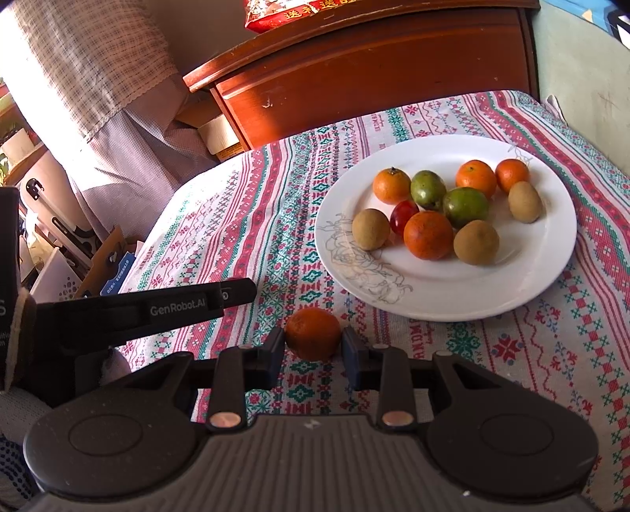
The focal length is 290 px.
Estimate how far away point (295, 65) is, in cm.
30.7
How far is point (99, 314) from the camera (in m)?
0.09
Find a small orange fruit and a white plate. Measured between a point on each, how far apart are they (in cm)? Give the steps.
Small orange fruit: at (313, 332), depth ≈ 13.3 cm
White plate: at (551, 275), depth ≈ 12.1 cm
Gap in the image plane ≈ 13.4 cm
Depth gap = 13.3 - 12.1 = 1.2 cm
Total distance = √(gap in the image plane² + depth gap²) = √(13.4² + 1.2²) = 13.5 cm
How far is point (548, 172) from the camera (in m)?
0.16
